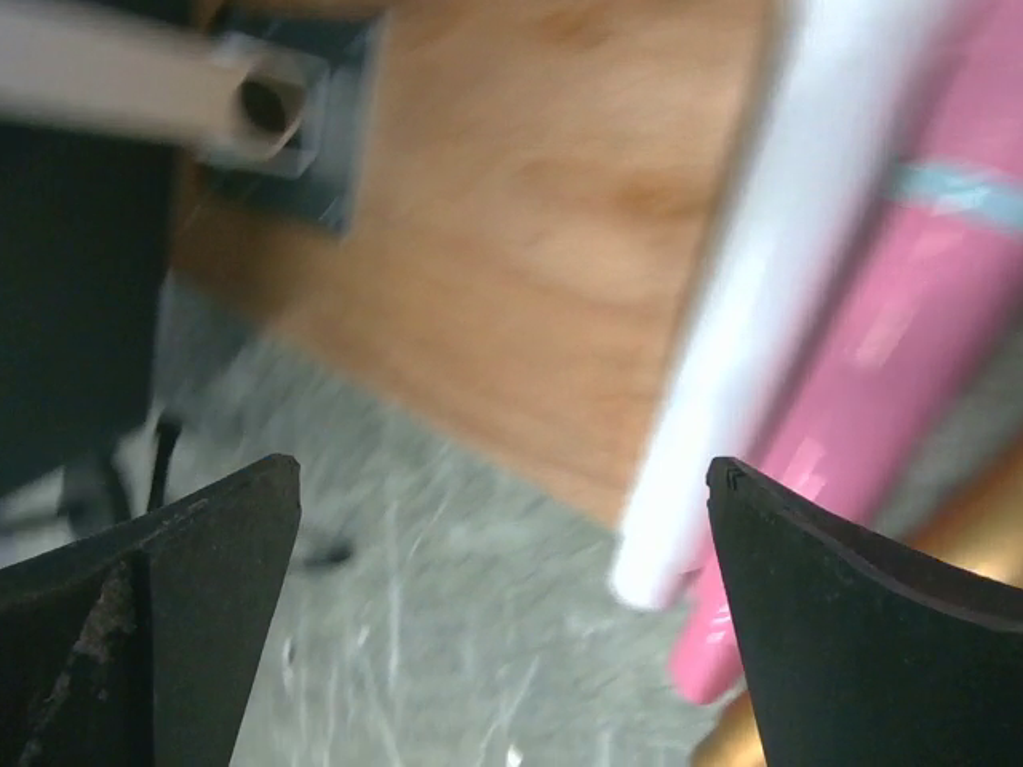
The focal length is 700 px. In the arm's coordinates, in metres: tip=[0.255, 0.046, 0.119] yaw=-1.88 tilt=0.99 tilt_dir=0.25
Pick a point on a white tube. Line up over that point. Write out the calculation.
White tube: pixel (860, 40)
Where the gripper would land: (677, 425)
Error right in the image ~ 0.052 m
Error up in the image ~ 0.098 m
Image right, in the arm's axes = (cos(yaw), sin(yaw)) = (cos(-1.88), sin(-1.88)) = (-0.304, -0.953)
Image up, in the arm's axes = (-sin(yaw), cos(yaw)) = (0.953, -0.304)
Move = error right * image right + error up * image up = 0.052 * (-0.304, -0.953) + 0.098 * (0.953, -0.304) = (0.078, -0.079) m
Goal = tip + move = (0.255, 0.046) + (0.078, -0.079) = (0.333, -0.033) m
Length of the move = sqrt(0.078**2 + (-0.079)**2) = 0.111 m
Already lined up (within 0.02 m)? 0.111 >= 0.02, so no
